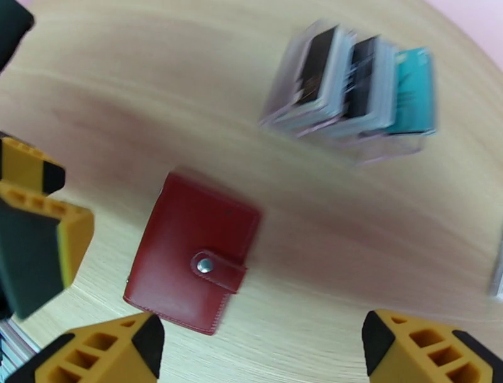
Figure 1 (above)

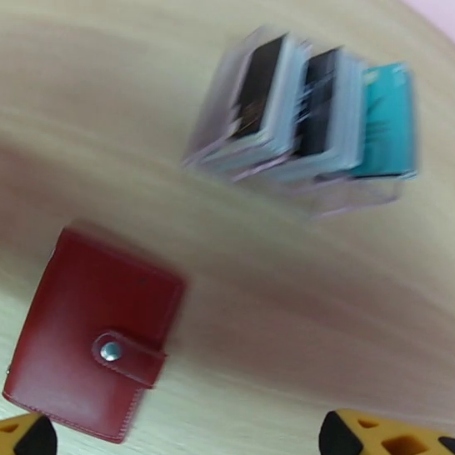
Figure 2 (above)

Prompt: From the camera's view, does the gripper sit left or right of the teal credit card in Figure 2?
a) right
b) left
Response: b

